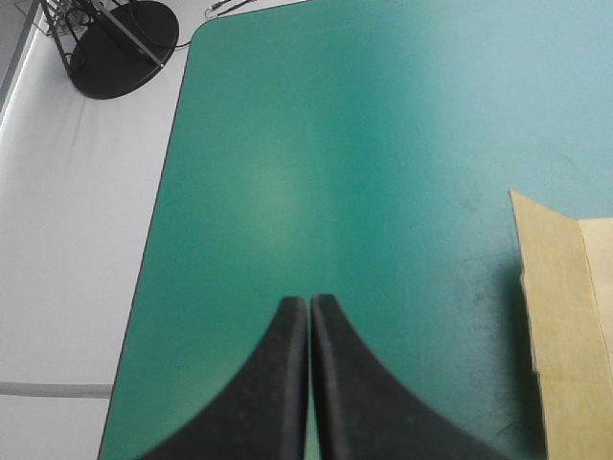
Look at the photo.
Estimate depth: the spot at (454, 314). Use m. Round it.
0.38 meters
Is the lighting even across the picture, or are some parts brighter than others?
It's uneven, with a soft bright glow on part of the green surface and darker areas elsewhere.
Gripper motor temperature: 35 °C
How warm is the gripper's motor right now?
35 °C
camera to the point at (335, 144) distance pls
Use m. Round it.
0.48 meters
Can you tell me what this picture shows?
A mostly bare green surface is seen from above, with an open tan box at the right edge, dark gripper fingers at the bottom, and a round black object with cables on the pale floor at the upper left.
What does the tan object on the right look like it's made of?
It looks like it's made of cardboard.
